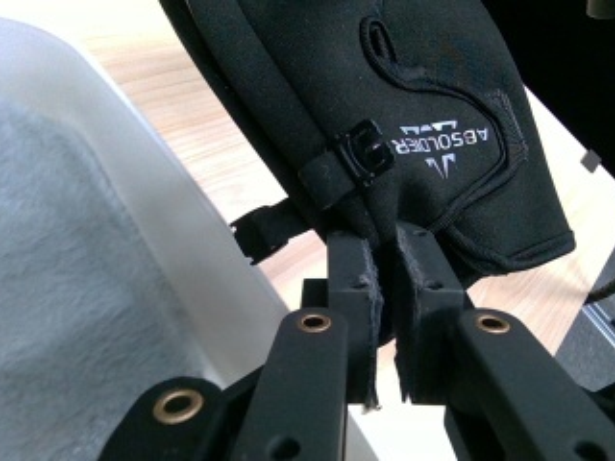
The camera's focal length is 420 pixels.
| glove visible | Y. |
